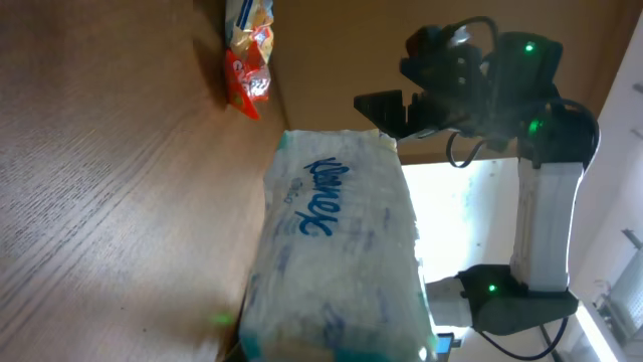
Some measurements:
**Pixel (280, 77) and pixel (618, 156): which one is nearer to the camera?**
Closer: pixel (280, 77)

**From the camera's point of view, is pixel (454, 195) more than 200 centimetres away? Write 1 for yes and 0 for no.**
1

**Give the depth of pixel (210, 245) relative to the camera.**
Close to 46.2 centimetres.

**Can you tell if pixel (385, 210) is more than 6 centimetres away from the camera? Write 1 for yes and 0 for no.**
1

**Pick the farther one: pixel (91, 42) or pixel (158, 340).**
That would be pixel (158, 340).

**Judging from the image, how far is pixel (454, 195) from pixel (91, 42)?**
That's roughly 322.3 centimetres.

